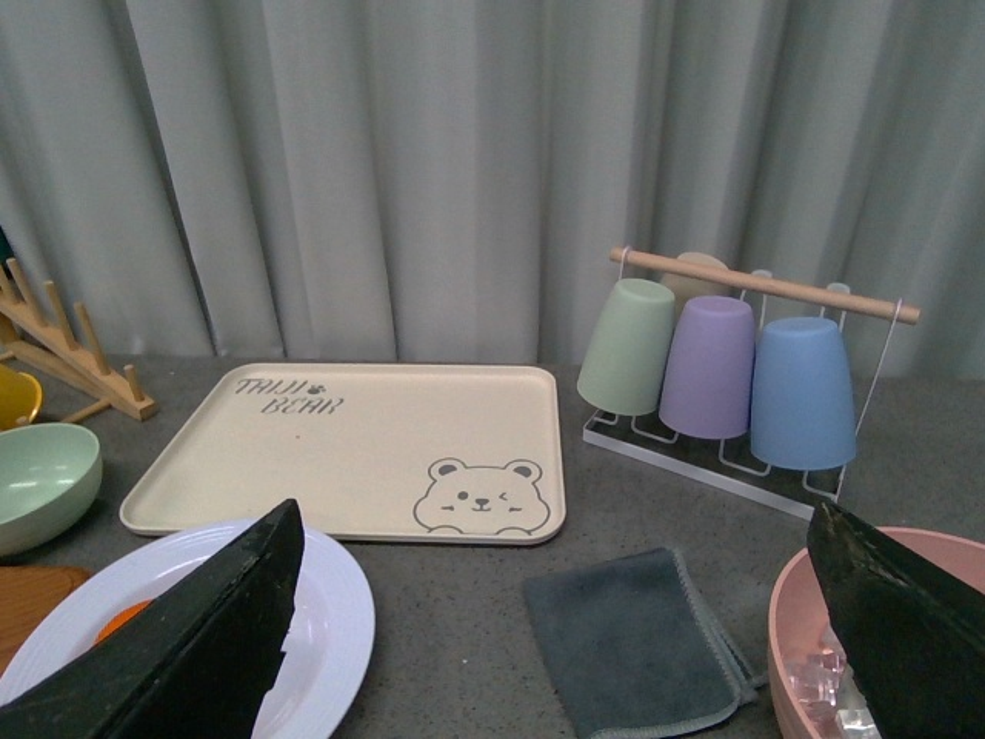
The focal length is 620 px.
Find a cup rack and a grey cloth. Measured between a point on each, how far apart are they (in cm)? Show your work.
Cup rack: pixel (724, 465), depth ≈ 56.2 cm
Grey cloth: pixel (644, 665), depth ≈ 38.9 cm
Difference across the image ≈ 15.5 cm
Depth difference = 56.2 - 38.9 = 17.3 cm
Straight-line distance = √(difference across the image² + depth difference²) = √(15.5² + 17.3²) = 23.2 cm
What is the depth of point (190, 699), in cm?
7.0
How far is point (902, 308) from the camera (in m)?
0.461
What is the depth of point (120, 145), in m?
0.637
